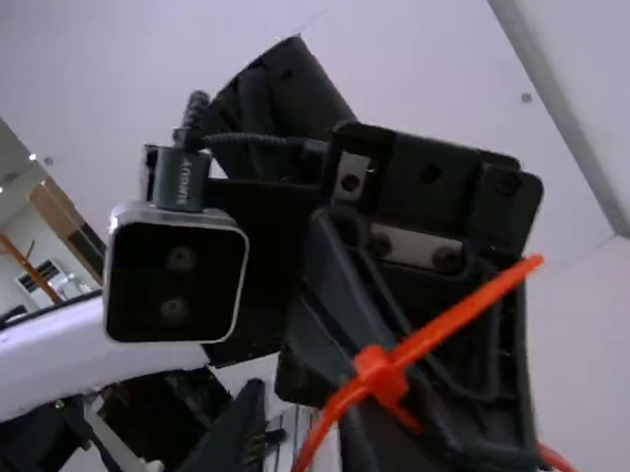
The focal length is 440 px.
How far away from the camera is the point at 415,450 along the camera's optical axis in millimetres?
66

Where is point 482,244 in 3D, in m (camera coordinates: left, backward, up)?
(-0.050, -0.131, -0.003)

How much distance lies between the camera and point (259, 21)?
697 mm

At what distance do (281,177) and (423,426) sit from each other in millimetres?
144

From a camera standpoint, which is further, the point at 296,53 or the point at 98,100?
the point at 98,100

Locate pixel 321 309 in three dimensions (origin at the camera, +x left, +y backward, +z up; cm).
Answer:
(-0.2, -12.4, -2.1)

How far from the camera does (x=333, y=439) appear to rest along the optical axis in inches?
30.76

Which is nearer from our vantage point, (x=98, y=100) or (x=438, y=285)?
(x=438, y=285)

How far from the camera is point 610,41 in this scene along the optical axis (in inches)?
22.24

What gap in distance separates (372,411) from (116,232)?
87mm

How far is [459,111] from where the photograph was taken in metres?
0.743

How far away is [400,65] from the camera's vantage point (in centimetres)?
72.0

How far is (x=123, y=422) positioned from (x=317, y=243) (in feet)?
6.826

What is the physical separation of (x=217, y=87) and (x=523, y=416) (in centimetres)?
72.8

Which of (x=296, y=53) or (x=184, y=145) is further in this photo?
(x=296, y=53)

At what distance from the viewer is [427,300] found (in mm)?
125

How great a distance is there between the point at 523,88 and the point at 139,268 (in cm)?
77.0

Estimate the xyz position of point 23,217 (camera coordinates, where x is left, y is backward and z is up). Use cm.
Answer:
(295.6, -432.2, 19.3)

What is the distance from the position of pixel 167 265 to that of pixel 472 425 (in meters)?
0.094

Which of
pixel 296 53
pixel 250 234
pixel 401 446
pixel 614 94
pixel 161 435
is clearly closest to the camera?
pixel 401 446

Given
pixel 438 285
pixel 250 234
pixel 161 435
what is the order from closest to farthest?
pixel 438 285 < pixel 250 234 < pixel 161 435

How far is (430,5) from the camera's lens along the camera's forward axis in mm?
696

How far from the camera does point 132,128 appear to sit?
0.738 metres
